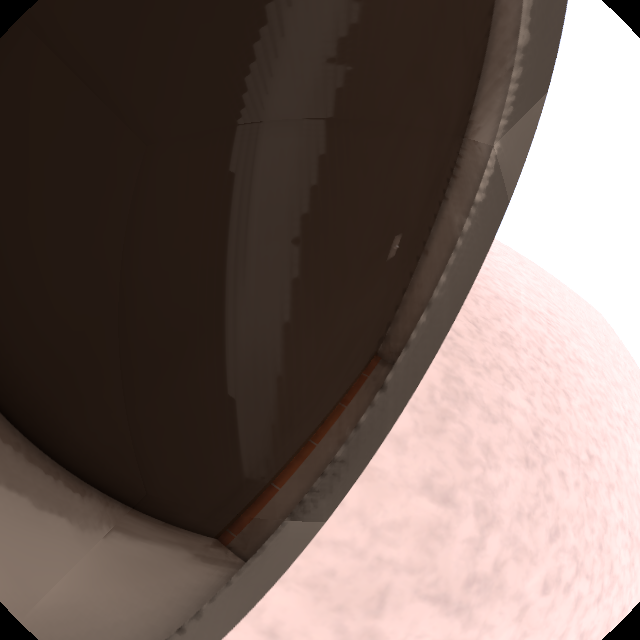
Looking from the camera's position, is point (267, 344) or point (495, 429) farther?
point (495, 429)

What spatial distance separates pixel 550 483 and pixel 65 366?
2.480m

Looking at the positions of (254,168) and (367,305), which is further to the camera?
(367,305)

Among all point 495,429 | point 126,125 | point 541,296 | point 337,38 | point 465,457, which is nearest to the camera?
point 126,125

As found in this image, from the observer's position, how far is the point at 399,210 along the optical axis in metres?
0.568

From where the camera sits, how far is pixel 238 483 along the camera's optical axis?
0.574 metres

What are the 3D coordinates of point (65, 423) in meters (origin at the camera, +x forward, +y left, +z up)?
(0.114, 0.193, -0.079)

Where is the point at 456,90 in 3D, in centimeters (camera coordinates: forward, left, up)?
(48.9, -42.5, 71.5)

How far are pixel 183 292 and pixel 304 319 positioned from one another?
0.247 metres

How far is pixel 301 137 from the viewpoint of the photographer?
0.194m

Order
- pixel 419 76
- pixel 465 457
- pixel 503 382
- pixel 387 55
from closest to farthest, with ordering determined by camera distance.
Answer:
1. pixel 387 55
2. pixel 419 76
3. pixel 465 457
4. pixel 503 382

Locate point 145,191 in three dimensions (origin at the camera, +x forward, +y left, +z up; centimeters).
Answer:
(11.4, 10.3, 7.6)

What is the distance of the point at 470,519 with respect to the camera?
0.951m

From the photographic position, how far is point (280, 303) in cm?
32.3

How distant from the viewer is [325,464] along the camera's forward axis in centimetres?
115.9

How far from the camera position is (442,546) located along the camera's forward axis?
0.833 m

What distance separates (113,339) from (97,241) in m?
0.072

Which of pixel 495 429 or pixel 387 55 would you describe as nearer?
pixel 387 55

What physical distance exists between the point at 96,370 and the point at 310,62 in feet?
0.977

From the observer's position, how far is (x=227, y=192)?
0.550ft

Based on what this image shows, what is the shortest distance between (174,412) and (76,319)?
0.162m

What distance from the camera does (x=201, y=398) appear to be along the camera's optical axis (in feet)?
0.882

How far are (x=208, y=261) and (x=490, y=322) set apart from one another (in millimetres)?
3440
